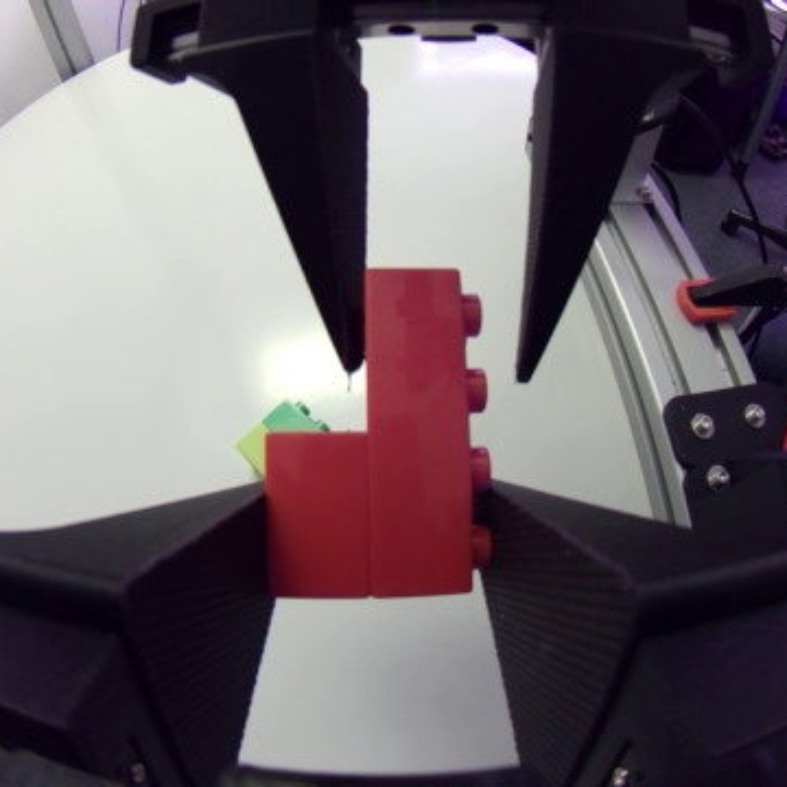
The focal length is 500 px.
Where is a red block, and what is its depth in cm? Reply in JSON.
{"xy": [418, 416], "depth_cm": 8.3}
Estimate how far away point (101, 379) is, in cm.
31.4
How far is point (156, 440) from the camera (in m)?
0.286
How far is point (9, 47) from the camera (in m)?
0.684
